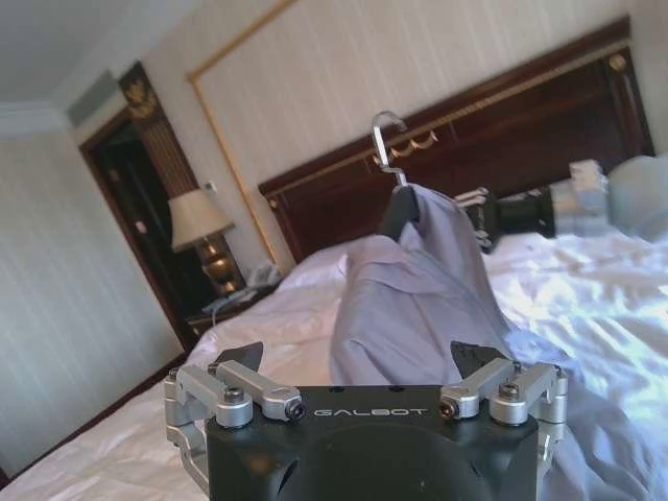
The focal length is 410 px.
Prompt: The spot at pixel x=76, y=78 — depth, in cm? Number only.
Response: 311

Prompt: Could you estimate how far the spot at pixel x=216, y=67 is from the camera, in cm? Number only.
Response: 250

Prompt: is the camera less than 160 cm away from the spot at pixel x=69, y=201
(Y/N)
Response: N

